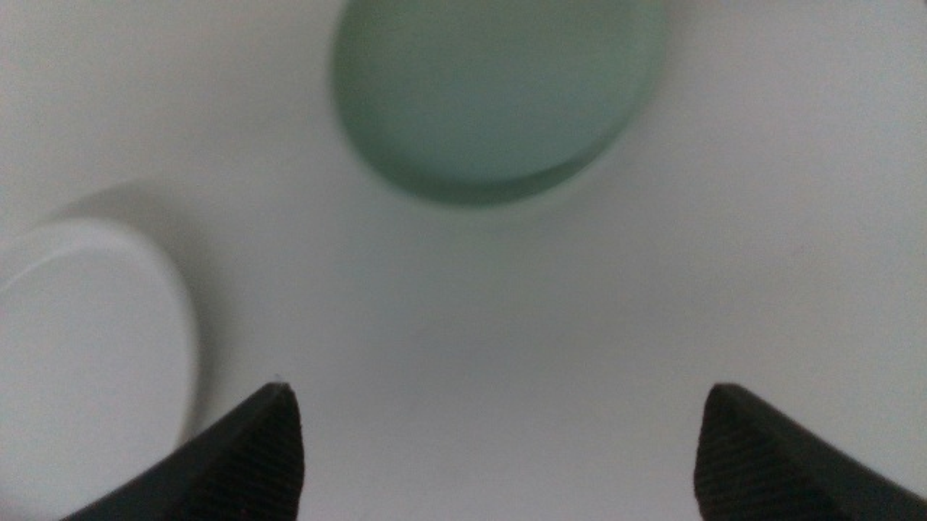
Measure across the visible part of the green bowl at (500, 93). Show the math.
True span ≈ 17.7 cm
Edges: (333, 103), (645, 103)
Apparent span = 645 − 333 = 312 px
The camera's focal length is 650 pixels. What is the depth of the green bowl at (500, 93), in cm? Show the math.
Depth = focal length × true span / apparent span = 650 × 17.7 / 312 = 36.9 cm
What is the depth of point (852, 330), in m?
0.302
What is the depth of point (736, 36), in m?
0.347
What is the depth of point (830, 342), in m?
0.303
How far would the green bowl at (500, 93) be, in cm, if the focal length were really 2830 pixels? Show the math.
Depth = focal length × true span / apparent span = 2830 × 17.7 / 312 = 160.5 cm
